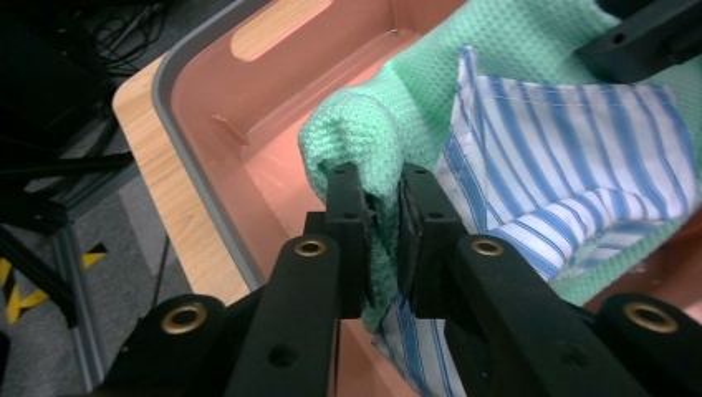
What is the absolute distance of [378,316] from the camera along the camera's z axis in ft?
0.331

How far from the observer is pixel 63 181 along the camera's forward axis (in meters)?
1.238

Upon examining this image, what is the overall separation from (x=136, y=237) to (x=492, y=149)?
1.245 meters

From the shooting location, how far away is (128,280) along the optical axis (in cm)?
107.0

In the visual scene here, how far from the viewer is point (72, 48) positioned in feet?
4.310

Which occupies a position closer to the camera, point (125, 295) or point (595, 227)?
point (595, 227)

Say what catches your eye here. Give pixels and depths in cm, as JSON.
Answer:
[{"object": "green cloth", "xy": [365, 141], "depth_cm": 9.7}]

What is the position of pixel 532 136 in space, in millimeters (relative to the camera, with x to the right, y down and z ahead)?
(57, -19, 112)

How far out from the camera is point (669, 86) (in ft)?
0.385

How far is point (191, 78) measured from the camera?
226 mm

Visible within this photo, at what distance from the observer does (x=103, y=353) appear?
99.6 cm

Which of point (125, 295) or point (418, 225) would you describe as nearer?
point (418, 225)

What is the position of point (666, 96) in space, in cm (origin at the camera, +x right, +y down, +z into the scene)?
(10.3, -3.3, 11.6)

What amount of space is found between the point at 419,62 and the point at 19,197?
4.683 ft

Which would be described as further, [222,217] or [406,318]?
[222,217]

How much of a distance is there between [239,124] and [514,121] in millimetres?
214

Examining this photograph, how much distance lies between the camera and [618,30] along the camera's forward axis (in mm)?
93

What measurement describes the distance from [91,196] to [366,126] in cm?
144.4
